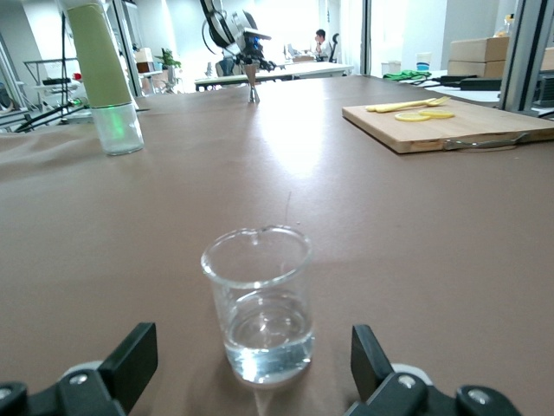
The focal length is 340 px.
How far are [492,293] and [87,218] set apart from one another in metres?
0.358

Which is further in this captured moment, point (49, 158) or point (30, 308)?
point (49, 158)

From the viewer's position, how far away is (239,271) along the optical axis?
0.167 m

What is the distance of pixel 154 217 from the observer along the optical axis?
0.333m

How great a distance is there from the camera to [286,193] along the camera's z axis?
1.181ft

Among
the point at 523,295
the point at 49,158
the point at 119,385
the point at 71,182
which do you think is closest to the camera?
the point at 119,385

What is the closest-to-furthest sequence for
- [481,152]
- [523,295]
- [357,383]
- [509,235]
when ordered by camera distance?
[357,383] < [523,295] < [509,235] < [481,152]

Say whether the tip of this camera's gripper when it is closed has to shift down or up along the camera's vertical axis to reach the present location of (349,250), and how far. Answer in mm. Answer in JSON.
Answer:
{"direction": "up", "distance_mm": 29}

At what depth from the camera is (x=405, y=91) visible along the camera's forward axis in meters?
1.014

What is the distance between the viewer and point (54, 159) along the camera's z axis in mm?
597

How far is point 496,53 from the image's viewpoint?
100.8 cm

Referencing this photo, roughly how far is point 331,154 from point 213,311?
0.332 metres

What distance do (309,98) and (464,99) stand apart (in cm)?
44.5

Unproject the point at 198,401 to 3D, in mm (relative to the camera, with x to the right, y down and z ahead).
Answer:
(-36, 85, 147)

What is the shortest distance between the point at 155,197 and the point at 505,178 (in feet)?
1.253

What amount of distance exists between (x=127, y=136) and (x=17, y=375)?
49.7cm

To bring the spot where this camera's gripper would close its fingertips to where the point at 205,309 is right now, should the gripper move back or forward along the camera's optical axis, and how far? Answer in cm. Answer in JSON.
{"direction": "forward", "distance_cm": 3.8}

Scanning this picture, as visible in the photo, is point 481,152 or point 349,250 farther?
point 481,152

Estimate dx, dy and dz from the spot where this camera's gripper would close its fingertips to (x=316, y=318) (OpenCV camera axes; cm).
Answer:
(3.2, 0.2, 2.4)

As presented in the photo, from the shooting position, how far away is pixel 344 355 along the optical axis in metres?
0.163

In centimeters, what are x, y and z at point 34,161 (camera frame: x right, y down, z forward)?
(-44.0, -8.5, 59.5)

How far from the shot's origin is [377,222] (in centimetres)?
28.3

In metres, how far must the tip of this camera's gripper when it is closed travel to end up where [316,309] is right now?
0.044

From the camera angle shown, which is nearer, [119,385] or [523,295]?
[119,385]

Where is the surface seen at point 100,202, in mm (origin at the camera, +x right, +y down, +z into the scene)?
(-206, -8, 384)

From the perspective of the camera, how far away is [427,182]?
35.3cm

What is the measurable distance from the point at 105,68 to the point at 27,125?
23.37 inches
